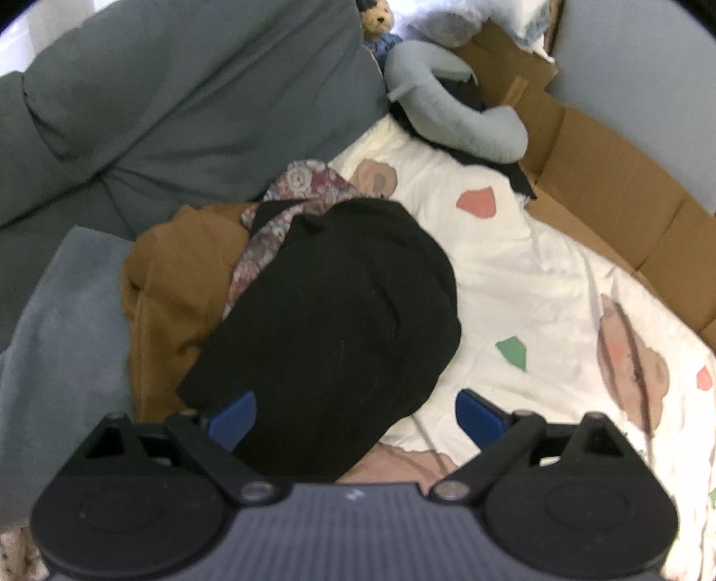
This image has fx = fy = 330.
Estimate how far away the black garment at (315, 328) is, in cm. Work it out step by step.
Actual size ≈ 21.1 cm
Opposite edges: (252, 283), (422, 404)
Size in pixels = sqrt((422 - 252)^2 + (404 - 283)^2) = 209 px
Depth = focal length * actual size / size in pixels = 330 * 21.1 / 209 = 33.3 cm
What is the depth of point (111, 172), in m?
0.295
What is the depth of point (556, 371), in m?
0.386
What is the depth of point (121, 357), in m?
0.244
